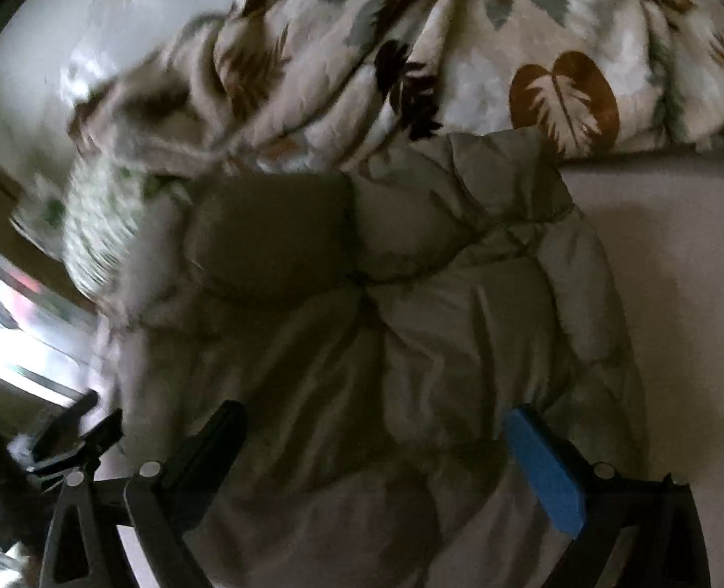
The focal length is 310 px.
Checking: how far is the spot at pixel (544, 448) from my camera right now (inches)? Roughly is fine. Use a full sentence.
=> The estimated depth of the spot at pixel (544, 448) from the camera is 3 inches.
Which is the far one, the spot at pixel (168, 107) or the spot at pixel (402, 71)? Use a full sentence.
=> Depth comparison of the spot at pixel (168, 107) and the spot at pixel (402, 71): the farther is the spot at pixel (168, 107).
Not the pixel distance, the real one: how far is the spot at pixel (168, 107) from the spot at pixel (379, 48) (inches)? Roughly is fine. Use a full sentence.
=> Taking depth into account, the spot at pixel (168, 107) and the spot at pixel (379, 48) are 9 inches apart.
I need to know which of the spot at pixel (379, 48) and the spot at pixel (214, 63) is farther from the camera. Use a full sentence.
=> Of the spot at pixel (379, 48) and the spot at pixel (214, 63), the one sitting further away is the spot at pixel (214, 63).
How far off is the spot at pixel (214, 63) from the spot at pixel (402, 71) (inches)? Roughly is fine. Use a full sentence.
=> Going straight from the spot at pixel (402, 71) to the spot at pixel (214, 63) covers 8 inches.
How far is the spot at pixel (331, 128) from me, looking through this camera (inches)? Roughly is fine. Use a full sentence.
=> The z-distance from the camera to the spot at pixel (331, 128) is 10 inches.
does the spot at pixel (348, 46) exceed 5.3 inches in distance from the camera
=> Yes
